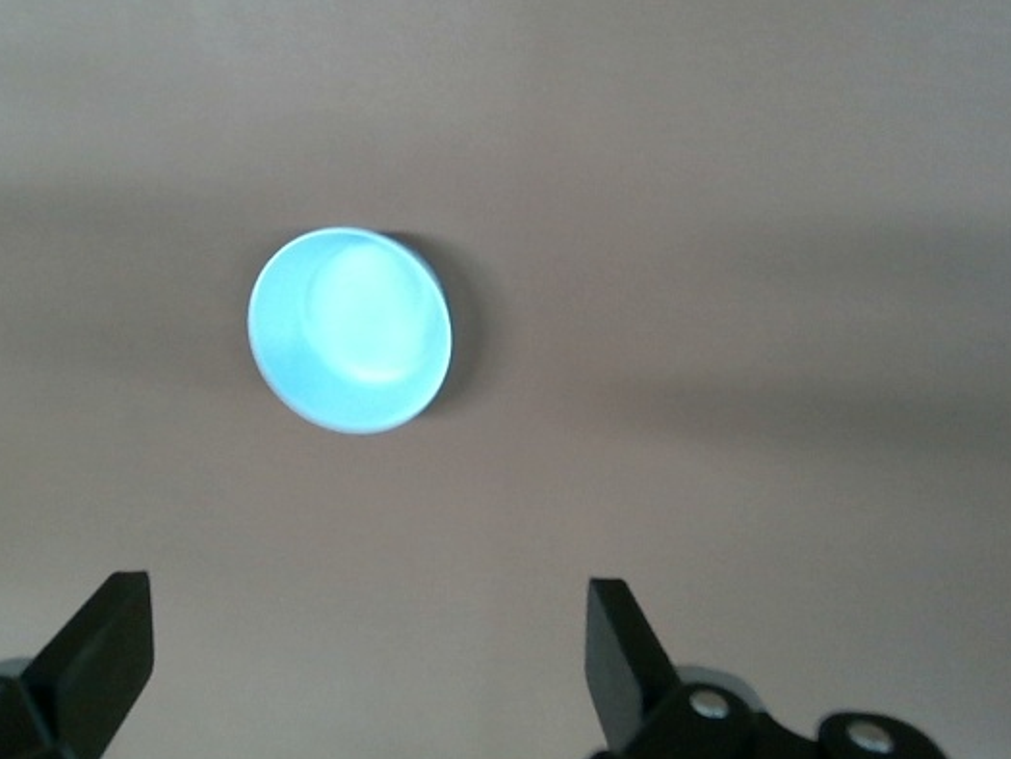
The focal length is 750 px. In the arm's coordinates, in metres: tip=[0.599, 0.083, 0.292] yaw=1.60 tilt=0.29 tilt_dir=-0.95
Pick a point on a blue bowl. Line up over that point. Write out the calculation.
Blue bowl: pixel (349, 314)
Going straight down, the gripper lands at: (519, 292)
Offset right in the image ≈ -0.103 m
Offset up in the image ≈ -0.017 m
Image right, in the arm's axes = (cos(yaw), sin(yaw)) = (cos(1.60), sin(1.60)) = (-0.029, 1.000)
Image up, in the arm's axes = (-sin(yaw), cos(yaw)) = (-1.000, -0.029)
Move = offset right · image right + offset up · image up = -0.103 · (-0.029, 1.000) + (-0.017) · (-1.000, -0.029) = (0.020, -0.103) m
Goal = tip + move = (0.599, 0.083) + (0.020, -0.103) = (0.619, -0.020) m
Distance to move = √(0.020² + (-0.103)²) = 0.105 m
Lined up already (within 0.02 m)? 0.105 ≥ 0.02, so no
